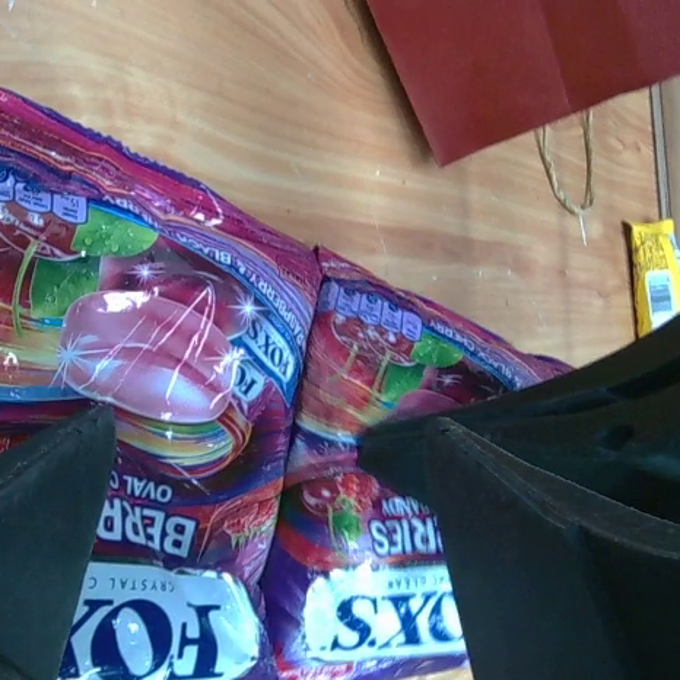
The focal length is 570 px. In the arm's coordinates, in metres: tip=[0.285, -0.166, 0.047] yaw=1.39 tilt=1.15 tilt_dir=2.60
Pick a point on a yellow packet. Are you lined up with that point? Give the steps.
Yellow packet: at (660, 273)
Going straight down, the gripper lands at: (233, 426)
Gap right in the image ≈ 0.375 m
Gap up in the image ≈ 0.122 m
Image right, in the arm's axes = (cos(yaw), sin(yaw)) = (cos(1.39), sin(1.39)) = (0.180, 0.984)
Image up, in the arm's axes = (-sin(yaw), cos(yaw)) = (-0.984, 0.180)
Move = gap right * image right + gap up * image up = 0.375 * (0.180, 0.984) + 0.122 * (-0.984, 0.180) = (-0.053, 0.391) m
Goal = tip + move = (0.285, -0.166) + (-0.053, 0.391) = (0.232, 0.225) m
Length of the move = sqrt((-0.053)^2 + 0.391^2) = 0.395 m
Lined up (within 0.02 m)? 0.395 >= 0.02, so no
